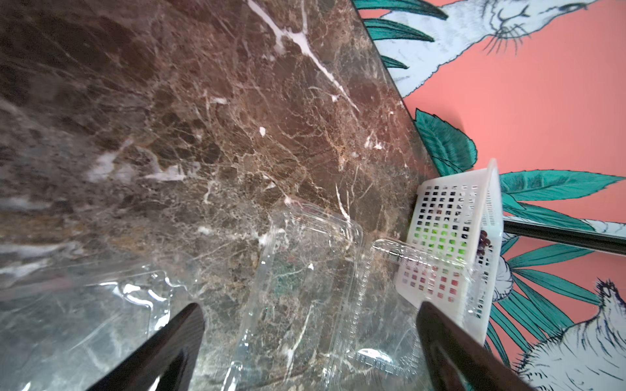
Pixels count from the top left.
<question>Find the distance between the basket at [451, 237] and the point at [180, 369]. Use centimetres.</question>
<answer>35.3 cm.</answer>
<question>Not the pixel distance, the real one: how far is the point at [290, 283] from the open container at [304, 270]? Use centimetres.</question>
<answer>2.0 cm.</answer>
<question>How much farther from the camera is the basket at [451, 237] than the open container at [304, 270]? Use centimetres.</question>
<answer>10.0 cm.</answer>
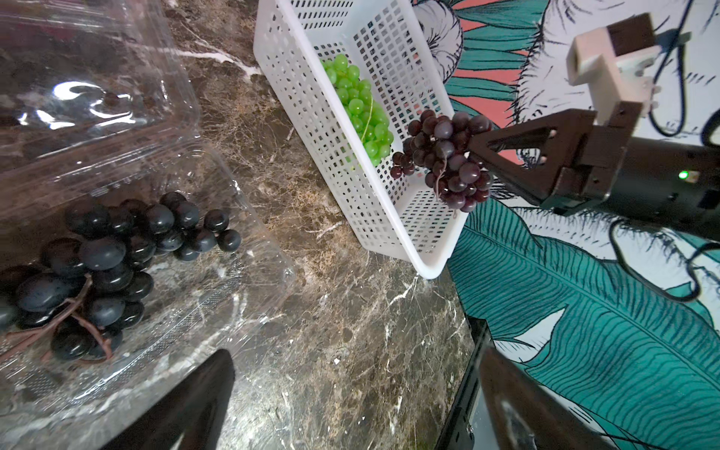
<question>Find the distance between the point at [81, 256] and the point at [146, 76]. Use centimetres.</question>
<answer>16.0 cm.</answer>
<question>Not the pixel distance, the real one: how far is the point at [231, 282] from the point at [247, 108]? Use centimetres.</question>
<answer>17.6 cm.</answer>
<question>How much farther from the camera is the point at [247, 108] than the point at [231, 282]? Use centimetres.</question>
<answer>4.5 cm.</answer>
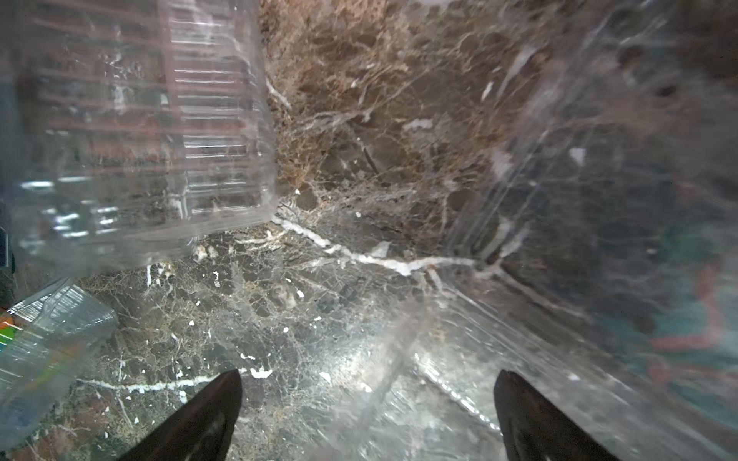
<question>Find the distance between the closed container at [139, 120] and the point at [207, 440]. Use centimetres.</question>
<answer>26.6 cm.</answer>
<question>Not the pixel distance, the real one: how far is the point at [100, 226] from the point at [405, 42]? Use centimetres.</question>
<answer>33.2 cm.</answer>
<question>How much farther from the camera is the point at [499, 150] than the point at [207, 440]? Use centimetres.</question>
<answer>5.0 cm.</answer>
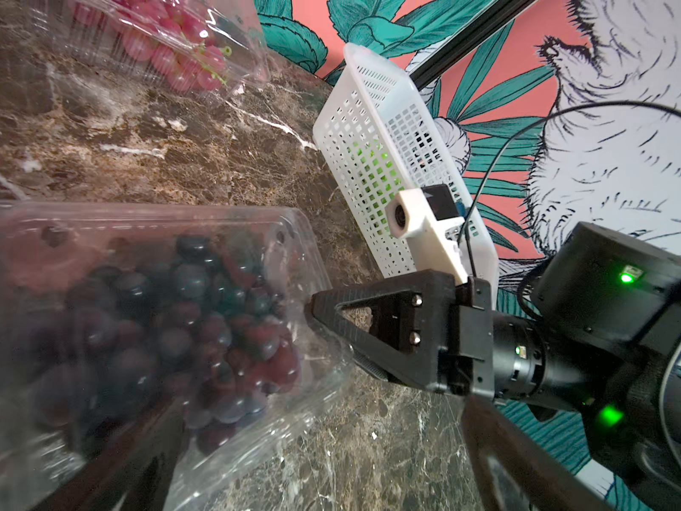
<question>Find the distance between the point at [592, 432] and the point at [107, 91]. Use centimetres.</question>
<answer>38.5 cm.</answer>
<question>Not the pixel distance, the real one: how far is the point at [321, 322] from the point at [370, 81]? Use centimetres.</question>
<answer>36.7 cm.</answer>
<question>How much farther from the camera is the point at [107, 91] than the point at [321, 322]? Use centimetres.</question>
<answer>3.3 cm.</answer>
